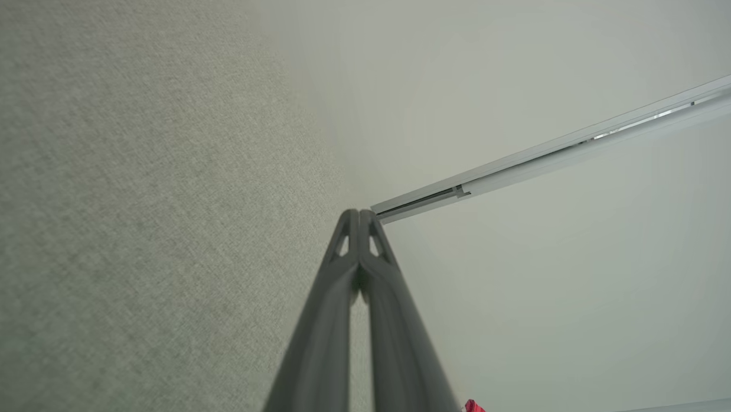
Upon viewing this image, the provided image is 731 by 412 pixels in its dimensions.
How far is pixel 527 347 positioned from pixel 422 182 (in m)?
0.613

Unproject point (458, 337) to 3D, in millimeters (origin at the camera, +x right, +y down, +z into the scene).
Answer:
(308, 434, 962)

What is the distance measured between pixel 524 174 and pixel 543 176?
43 millimetres

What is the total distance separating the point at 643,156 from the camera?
61.8 centimetres

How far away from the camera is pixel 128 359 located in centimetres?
12.3

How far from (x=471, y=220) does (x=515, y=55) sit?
397 millimetres

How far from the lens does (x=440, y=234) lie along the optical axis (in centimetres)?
80.4

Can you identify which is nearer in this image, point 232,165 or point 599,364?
point 232,165

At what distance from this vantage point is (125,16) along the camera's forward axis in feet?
0.571

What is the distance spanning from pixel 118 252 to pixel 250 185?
0.325ft

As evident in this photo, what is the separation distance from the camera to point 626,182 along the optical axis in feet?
2.129

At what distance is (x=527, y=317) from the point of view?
0.866m

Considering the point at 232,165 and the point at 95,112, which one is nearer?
the point at 95,112

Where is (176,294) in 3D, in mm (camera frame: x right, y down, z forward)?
(-98, 46, 149)

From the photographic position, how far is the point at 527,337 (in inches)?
34.48

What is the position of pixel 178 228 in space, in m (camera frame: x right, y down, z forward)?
(-0.104, 0.012, 0.160)

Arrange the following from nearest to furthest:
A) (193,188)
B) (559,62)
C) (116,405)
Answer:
(116,405) < (193,188) < (559,62)

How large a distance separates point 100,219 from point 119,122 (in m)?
0.056

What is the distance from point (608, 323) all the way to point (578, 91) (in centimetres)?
61.4

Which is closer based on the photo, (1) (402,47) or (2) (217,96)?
(2) (217,96)

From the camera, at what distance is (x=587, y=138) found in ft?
2.042

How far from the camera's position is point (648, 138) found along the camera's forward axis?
0.598 m

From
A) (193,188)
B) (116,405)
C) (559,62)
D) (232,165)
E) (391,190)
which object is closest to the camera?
(116,405)
